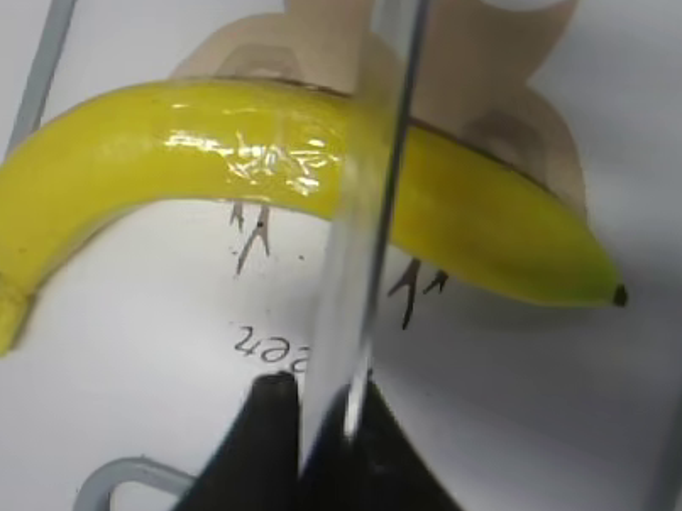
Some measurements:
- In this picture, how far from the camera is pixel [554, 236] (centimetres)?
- 21.9 centimetres
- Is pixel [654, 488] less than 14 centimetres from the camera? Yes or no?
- no
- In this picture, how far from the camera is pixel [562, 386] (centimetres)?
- 25.1 centimetres
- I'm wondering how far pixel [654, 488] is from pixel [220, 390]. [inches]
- 5.1 inches
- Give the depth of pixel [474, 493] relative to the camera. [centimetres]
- 25.5 centimetres
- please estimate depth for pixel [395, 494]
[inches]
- 3.4 inches
